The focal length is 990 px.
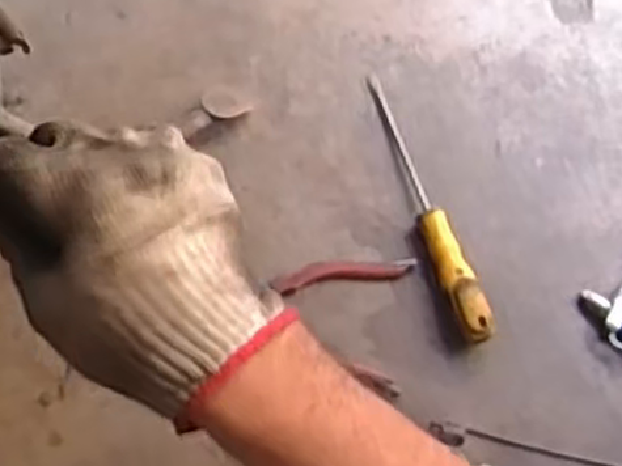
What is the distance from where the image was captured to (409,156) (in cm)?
89.1

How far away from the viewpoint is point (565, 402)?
0.86 metres

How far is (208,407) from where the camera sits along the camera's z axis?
36.3 cm

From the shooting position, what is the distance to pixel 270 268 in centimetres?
85.4

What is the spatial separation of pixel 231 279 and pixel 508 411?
1.714 ft

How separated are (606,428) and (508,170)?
0.23 meters

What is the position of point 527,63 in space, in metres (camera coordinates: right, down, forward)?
(0.197, -0.158, 0.936)

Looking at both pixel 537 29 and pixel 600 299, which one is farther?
pixel 537 29

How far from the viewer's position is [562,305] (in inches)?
34.20

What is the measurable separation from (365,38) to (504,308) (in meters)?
0.28

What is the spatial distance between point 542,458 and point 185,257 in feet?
1.80

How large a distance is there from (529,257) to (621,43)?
0.794 feet

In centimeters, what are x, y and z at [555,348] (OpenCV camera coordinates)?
(20.2, 9.6, 86.2)

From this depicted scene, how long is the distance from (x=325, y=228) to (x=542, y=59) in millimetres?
266

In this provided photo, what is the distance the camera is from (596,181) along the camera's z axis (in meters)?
0.91

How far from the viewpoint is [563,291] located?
87.1 cm

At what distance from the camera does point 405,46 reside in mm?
929

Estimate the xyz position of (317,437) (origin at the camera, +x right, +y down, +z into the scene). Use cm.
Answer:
(0.1, 7.3, 36.1)

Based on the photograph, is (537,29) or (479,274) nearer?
(479,274)

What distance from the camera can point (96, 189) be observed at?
35.4 centimetres
